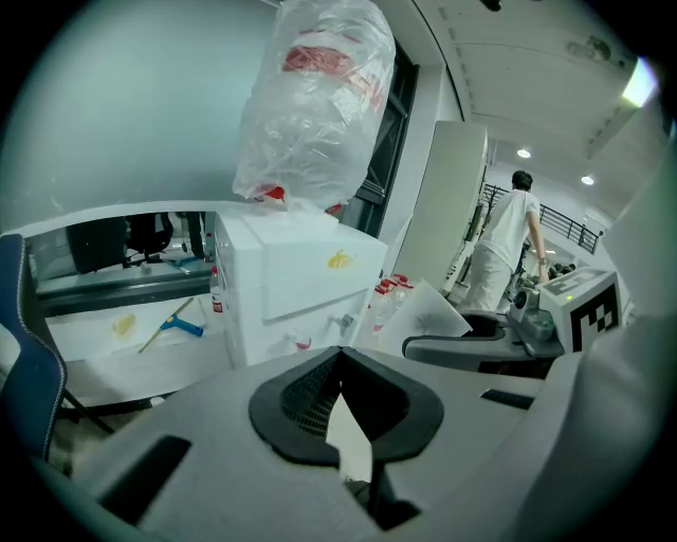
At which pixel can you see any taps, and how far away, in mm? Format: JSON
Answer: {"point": [342, 320], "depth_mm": 327}
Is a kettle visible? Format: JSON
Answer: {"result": false}
